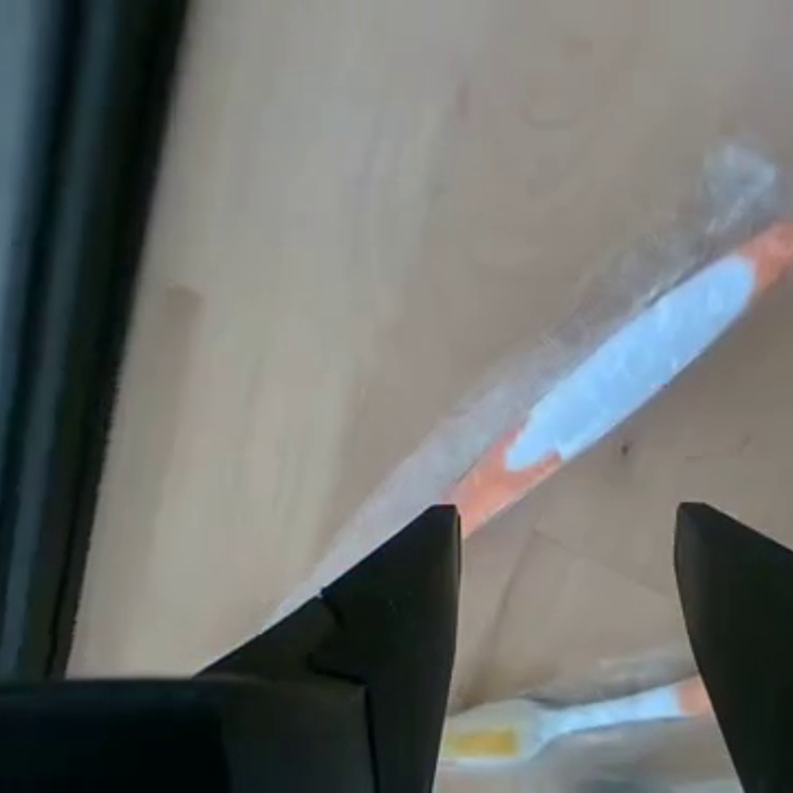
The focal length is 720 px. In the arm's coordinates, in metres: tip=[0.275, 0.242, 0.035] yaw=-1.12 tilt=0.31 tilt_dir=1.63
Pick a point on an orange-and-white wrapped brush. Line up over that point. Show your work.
Orange-and-white wrapped brush: pixel (635, 377)
Going straight down, the gripper lands at: (602, 454)
Gap right in the picture ≈ 0.007 m
Gap up in the picture ≈ 0.016 m
Picture right, in the arm's axes = (cos(yaw), sin(yaw)) = (cos(-1.12), sin(-1.12)) = (0.436, -0.900)
Picture up, in the arm's axes = (-sin(yaw), cos(yaw)) = (0.900, 0.436)
Move = gap right * picture right + gap up * picture up = 0.007 * (0.436, -0.900) + 0.016 * (0.900, 0.436) = (0.017, 0.001) m
Target = tip + move = (0.275, 0.242) + (0.017, 0.001) = (0.292, 0.243) m
Length of the move = sqrt(0.017^2 + 0.001^2) = 0.017 m
Lined up already (within 0.02 m)? 0.017 < 0.02, so yes
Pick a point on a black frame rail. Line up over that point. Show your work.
Black frame rail: pixel (62, 331)
Going straight down, the gripper lands at: (602, 454)
Gap right in the picture ≈ -0.122 m
Gap up in the picture ≈ 0.023 m
Picture right, in the arm's axes = (cos(yaw), sin(yaw)) = (cos(-1.12), sin(-1.12)) = (0.436, -0.900)
Picture up, in the arm's axes = (-sin(yaw), cos(yaw)) = (0.900, 0.436)
Move = gap right * picture right + gap up * picture up = -0.122 * (0.436, -0.900) + 0.023 * (0.900, 0.436) = (-0.032, 0.120) m
Target = tip + move = (0.275, 0.242) + (-0.032, 0.120) = (0.243, 0.362) m
Length of the move = sqrt((-0.032)^2 + 0.120^2) = 0.124 m
Lined up already (within 0.02 m)? 0.124 >= 0.02, so no
